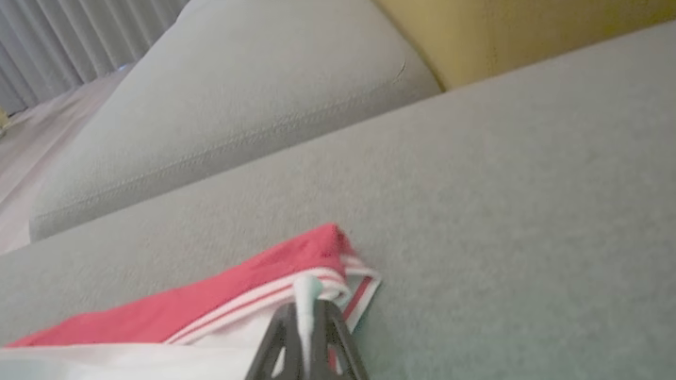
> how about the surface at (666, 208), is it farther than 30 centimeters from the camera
No
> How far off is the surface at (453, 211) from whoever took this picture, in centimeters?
Estimated at 22.0 centimeters.
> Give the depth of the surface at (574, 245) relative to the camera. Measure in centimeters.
The surface at (574, 245) sits about 18.2 centimeters away.
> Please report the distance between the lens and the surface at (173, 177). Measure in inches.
I'd say 21.7 inches.
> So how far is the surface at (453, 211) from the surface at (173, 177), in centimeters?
That's roughly 41.4 centimeters.
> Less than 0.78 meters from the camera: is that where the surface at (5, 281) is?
Yes
